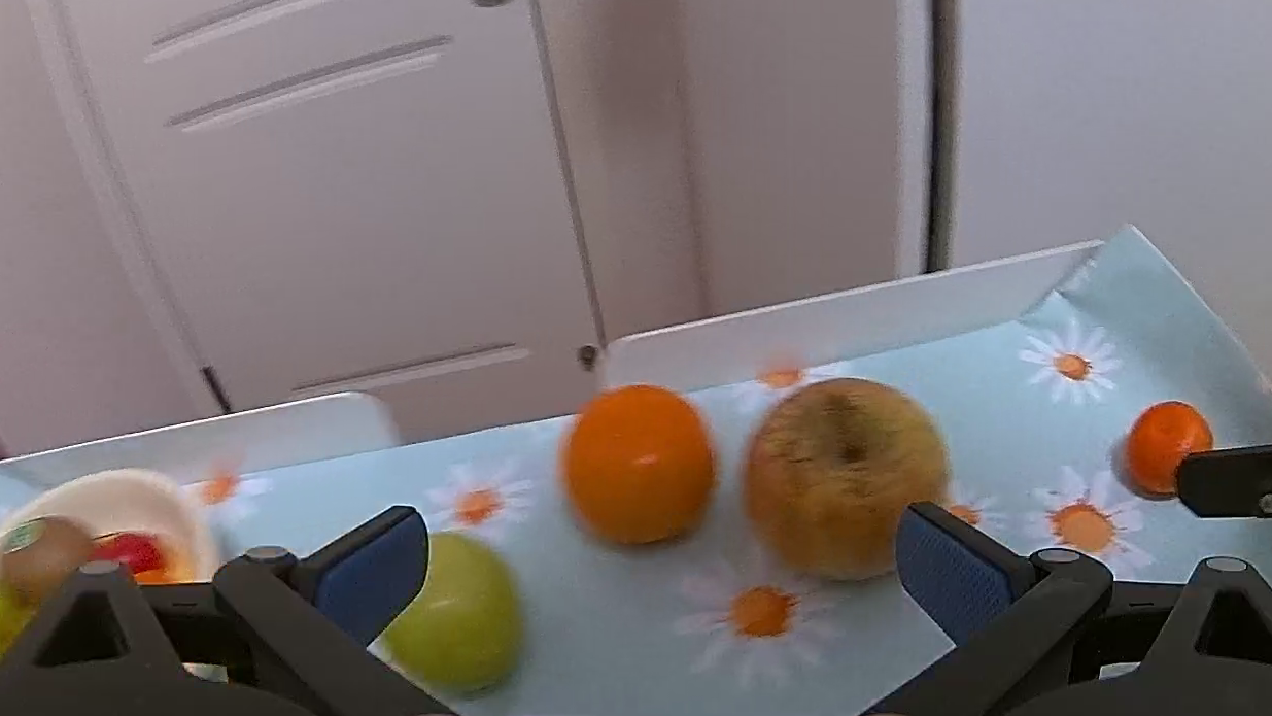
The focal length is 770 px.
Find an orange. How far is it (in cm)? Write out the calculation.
Pixel: (640, 469)
Endpoints: (615, 389), (660, 540)
Apparent size = √((660 - 615)² + (540 - 389)²) = 158 px
Physical size ≈ 6.0 cm
Depth = focal length × physical size / apparent size = 770 × 6.0 / 158 = 29.2 cm
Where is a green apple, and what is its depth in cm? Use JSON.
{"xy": [456, 636], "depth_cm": 22.6}
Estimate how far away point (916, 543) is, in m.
0.127
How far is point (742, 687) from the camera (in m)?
0.239
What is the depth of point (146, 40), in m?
0.944
